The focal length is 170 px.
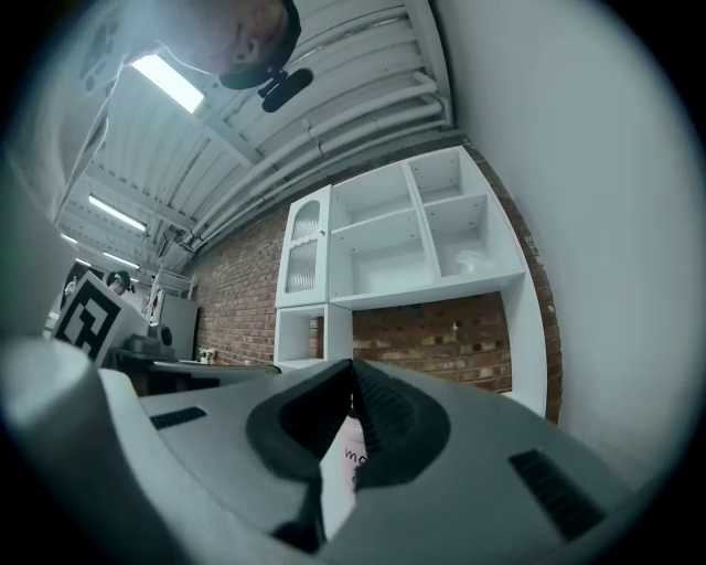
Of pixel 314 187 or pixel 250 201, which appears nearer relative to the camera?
pixel 314 187

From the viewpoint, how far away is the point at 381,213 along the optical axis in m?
0.930

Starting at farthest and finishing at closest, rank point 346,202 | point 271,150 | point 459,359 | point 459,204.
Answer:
1. point 271,150
2. point 346,202
3. point 459,359
4. point 459,204

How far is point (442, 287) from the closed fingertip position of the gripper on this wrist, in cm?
46.7

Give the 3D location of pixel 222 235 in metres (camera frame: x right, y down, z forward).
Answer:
(-2.004, -0.691, 2.160)

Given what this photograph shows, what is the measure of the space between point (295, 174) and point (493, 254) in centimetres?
165.4

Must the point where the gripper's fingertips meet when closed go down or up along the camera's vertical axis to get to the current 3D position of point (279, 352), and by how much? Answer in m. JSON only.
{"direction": "down", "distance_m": 0.267}

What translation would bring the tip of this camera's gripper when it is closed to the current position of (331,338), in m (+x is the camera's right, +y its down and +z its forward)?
(-0.069, 0.166, 0.498)

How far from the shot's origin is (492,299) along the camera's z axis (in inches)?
24.23

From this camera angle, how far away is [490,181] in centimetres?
76.0

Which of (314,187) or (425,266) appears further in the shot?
(314,187)

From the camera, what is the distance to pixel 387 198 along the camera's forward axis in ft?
2.958

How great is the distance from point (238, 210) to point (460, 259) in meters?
2.239

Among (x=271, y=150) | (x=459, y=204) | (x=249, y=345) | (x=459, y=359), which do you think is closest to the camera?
(x=459, y=204)

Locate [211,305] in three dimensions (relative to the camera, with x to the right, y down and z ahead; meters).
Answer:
(-1.766, 0.315, 1.723)

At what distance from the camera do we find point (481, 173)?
0.494m

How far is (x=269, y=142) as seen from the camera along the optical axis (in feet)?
4.282

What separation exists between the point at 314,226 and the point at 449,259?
0.651 m

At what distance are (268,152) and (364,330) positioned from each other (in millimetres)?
1958

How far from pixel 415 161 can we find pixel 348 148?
2.589ft

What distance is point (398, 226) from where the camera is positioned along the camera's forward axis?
68.8 centimetres

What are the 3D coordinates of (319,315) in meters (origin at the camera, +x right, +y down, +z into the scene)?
(-0.162, 0.176, 0.819)

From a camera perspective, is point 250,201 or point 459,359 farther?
point 250,201

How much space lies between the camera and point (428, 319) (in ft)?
2.367

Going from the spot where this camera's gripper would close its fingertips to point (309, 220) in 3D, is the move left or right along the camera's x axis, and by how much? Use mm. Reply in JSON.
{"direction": "left", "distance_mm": 211}

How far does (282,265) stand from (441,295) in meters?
0.719

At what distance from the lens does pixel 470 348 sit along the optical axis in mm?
605
